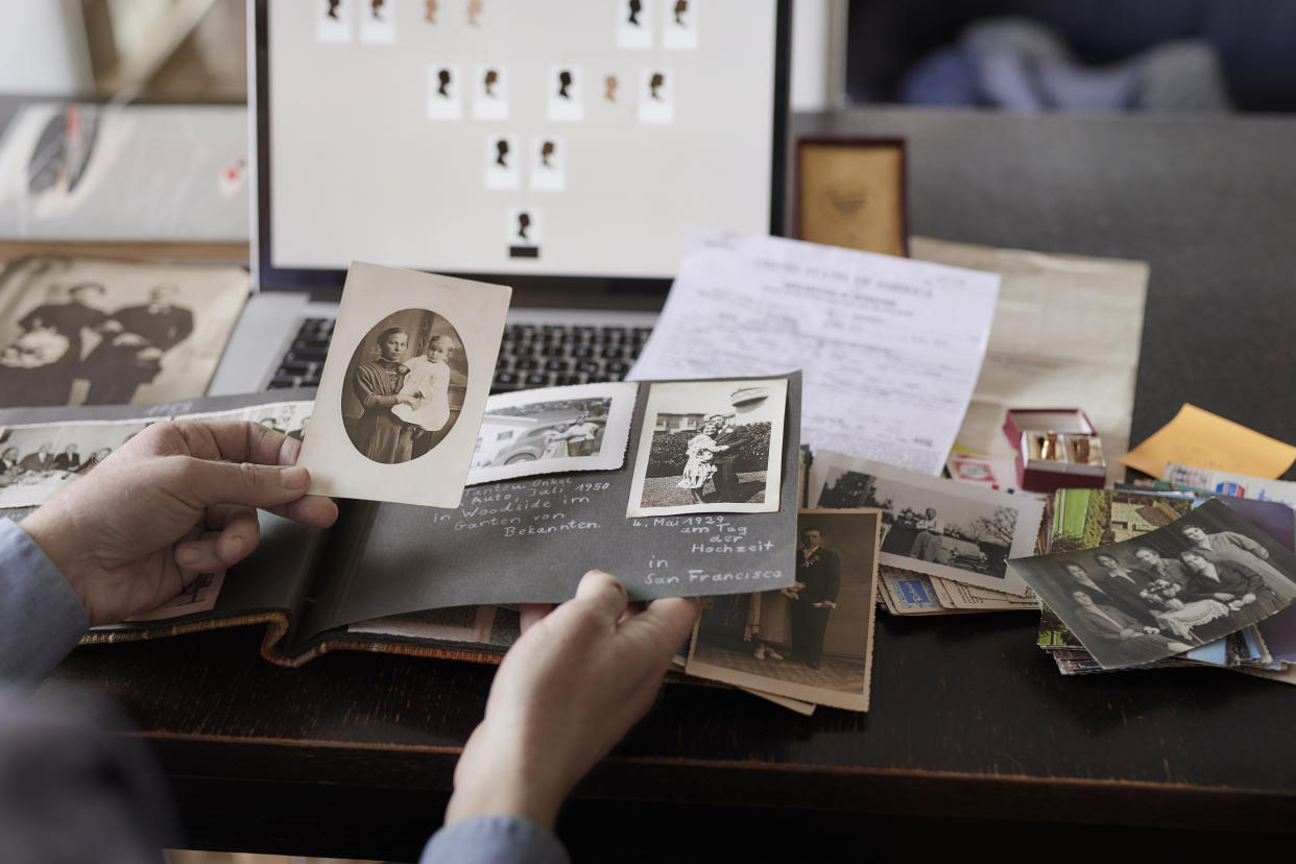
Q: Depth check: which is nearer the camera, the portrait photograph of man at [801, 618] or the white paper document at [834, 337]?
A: The portrait photograph of man.
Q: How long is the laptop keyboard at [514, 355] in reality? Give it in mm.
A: Roughly 263 millimetres.
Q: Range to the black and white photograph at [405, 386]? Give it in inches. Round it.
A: Roughly 28 inches.
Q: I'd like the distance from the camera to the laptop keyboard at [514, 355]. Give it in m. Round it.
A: Roughly 0.94 metres.
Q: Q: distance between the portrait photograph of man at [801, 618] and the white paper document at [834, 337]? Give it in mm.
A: Roughly 299 millimetres.
